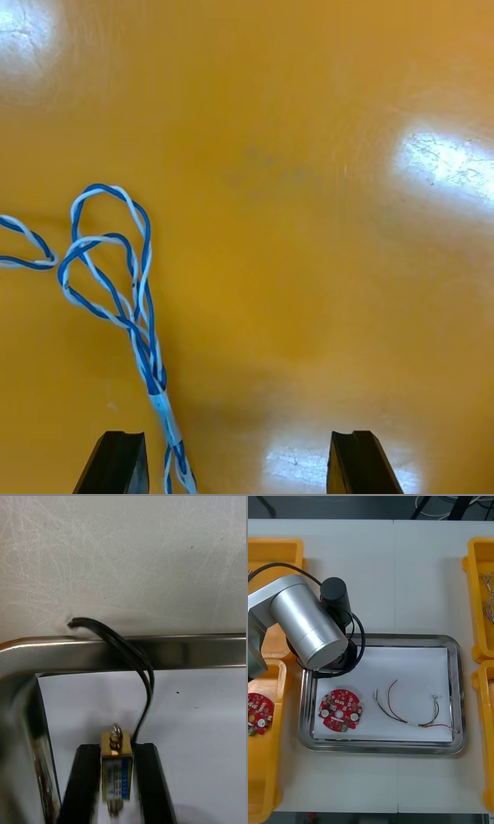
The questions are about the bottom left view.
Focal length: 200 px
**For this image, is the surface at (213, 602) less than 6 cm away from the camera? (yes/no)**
No.

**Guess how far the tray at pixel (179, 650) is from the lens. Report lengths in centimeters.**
7.8

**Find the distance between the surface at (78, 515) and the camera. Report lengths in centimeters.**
7.8

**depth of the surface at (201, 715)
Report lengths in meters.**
0.108

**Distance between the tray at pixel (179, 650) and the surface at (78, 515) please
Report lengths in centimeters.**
6.6

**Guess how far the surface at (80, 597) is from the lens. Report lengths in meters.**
0.087

